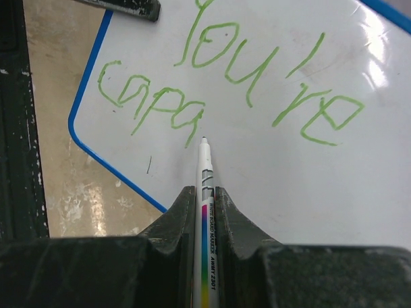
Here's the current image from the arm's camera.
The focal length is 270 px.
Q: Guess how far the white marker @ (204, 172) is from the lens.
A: About 14.9 cm.
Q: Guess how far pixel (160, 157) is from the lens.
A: About 22.5 cm.
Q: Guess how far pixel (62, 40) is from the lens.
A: About 44.1 cm.
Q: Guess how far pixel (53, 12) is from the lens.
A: About 44.7 cm.
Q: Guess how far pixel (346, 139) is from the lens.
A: About 17.3 cm.
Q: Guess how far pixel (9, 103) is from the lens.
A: About 40.6 cm.
